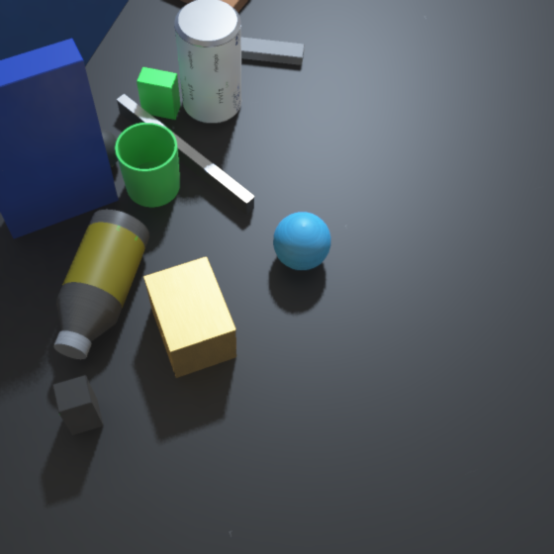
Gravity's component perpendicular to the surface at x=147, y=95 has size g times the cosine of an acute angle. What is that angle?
~90°
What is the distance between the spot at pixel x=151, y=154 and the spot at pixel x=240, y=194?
~10.8 cm
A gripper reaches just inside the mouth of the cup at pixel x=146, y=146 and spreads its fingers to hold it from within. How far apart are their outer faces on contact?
~5.6 cm
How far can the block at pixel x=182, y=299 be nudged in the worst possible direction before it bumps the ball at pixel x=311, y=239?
~6.9 cm
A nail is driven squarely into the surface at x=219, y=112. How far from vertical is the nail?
~90°
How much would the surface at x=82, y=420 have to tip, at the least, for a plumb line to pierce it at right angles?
~90°
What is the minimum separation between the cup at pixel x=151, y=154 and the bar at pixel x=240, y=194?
~1.2 cm
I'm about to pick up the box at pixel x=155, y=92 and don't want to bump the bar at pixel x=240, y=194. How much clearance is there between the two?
~0.6 cm
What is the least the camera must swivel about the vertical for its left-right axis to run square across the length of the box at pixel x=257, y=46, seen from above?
~87°
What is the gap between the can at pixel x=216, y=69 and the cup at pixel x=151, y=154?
~6.6 cm
